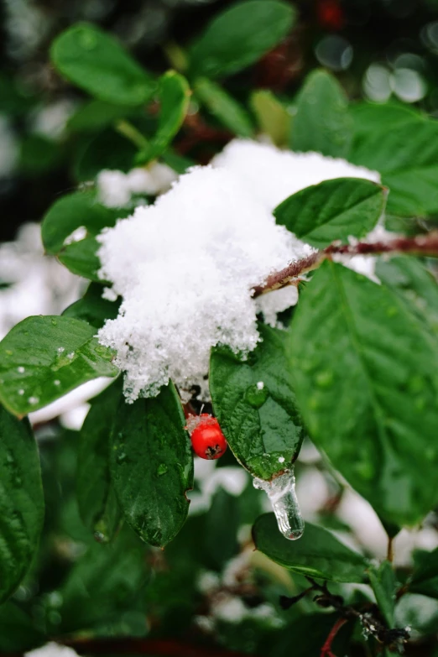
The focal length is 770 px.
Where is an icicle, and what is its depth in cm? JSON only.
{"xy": [284, 503], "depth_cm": 12.7}
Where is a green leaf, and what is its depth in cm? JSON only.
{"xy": [98, 465], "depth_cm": 14.6}
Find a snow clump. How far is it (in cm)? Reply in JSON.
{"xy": [204, 263], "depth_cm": 13.3}
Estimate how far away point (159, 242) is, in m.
0.139
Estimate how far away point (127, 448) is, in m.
0.129
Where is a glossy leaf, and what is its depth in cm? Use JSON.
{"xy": [153, 465], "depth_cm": 12.6}
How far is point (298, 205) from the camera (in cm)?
13.5
